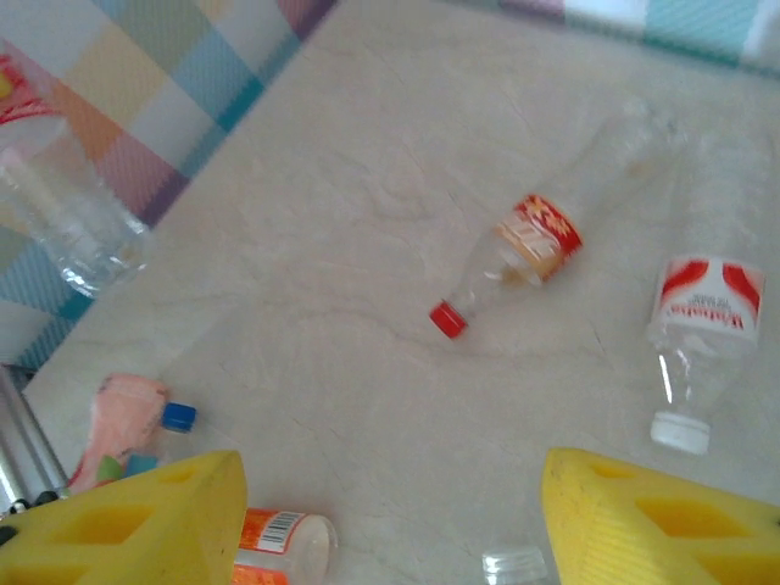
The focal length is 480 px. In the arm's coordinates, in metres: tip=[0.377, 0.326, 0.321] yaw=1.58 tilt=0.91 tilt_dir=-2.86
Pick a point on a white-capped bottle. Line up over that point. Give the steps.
White-capped bottle: at (705, 322)
Where the gripper would land: (523, 492)
Error right in the picture ≈ 0.128 m
Error up in the picture ≈ 0.096 m
Picture right, in the arm's axes = (cos(yaw), sin(yaw)) = (cos(1.58), sin(1.58)) = (-0.009, 1.000)
Picture up, in the arm's axes = (-sin(yaw), cos(yaw)) = (-1.000, -0.009)
Move = error right * picture right + error up * picture up = 0.128 * (-0.009, 1.000) + 0.096 * (-1.000, -0.009) = (-0.097, 0.127) m
Goal = tip + move = (0.377, 0.326) + (-0.097, 0.127) = (0.280, 0.453) m
Length of the move = sqrt((-0.097)^2 + 0.127^2) = 0.160 m
Lined up to begin with (within 0.02 m)? 0.160 >= 0.02, so no
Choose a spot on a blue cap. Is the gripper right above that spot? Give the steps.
Blue cap: at (177, 414)
Where the gripper would land: (523, 492)
Error right in the picture ≈ -0.311 m
Error up in the picture ≈ 0.071 m
Picture right, in the arm's axes = (cos(yaw), sin(yaw)) = (cos(1.58), sin(1.58)) = (-0.009, 1.000)
Picture up, in the arm's axes = (-sin(yaw), cos(yaw)) = (-1.000, -0.009)
Move = error right * picture right + error up * picture up = -0.311 * (-0.009, 1.000) + 0.071 * (-1.000, -0.009) = (-0.068, -0.312) m
Goal = tip + move = (0.377, 0.326) + (-0.068, -0.312) = (0.309, 0.014) m
Length of the move = sqrt((-0.068)^2 + (-0.312)^2) = 0.319 m
Lined up (within 0.02 m)? 0.319 >= 0.02, so no
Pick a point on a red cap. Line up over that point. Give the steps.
Red cap: at (447, 319)
Where the gripper would land: (523, 492)
Error right in the picture ≈ -0.040 m
Error up in the picture ≈ 0.127 m
Picture right, in the arm's axes = (cos(yaw), sin(yaw)) = (cos(1.58), sin(1.58)) = (-0.009, 1.000)
Picture up, in the arm's axes = (-sin(yaw), cos(yaw)) = (-1.000, -0.009)
Move = error right * picture right + error up * picture up = -0.040 * (-0.009, 1.000) + 0.127 * (-1.000, -0.009) = (-0.127, -0.041) m
Goal = tip + move = (0.377, 0.326) + (-0.127, -0.041) = (0.250, 0.285) m
Length of the move = sqrt((-0.127)^2 + (-0.041)^2) = 0.133 m
Lined up to begin with (within 0.02 m)? 0.133 >= 0.02, so no
